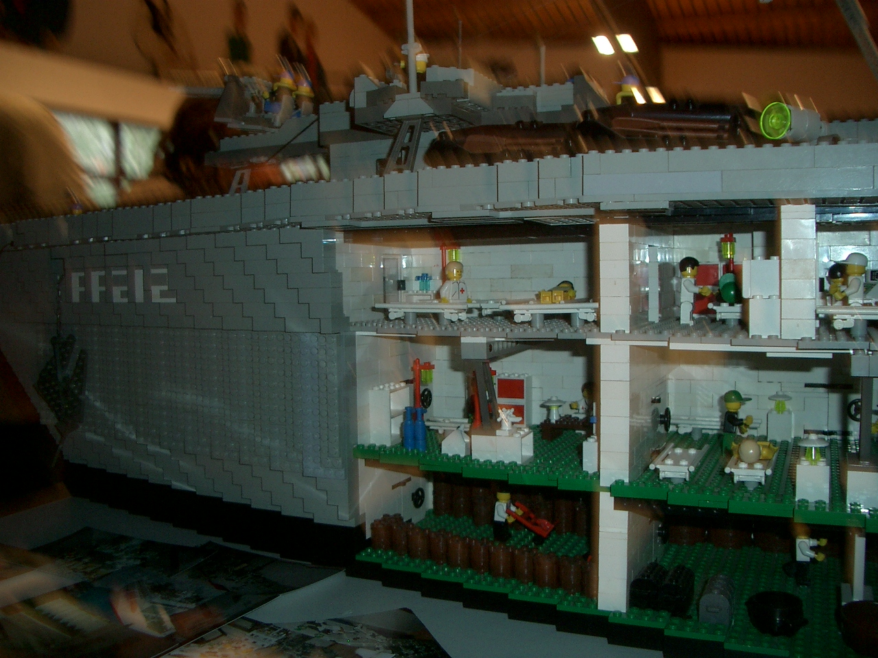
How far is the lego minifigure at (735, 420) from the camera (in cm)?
54.2
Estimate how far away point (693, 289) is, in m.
0.53
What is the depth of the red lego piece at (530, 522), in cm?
59.8
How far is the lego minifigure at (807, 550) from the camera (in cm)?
51.8
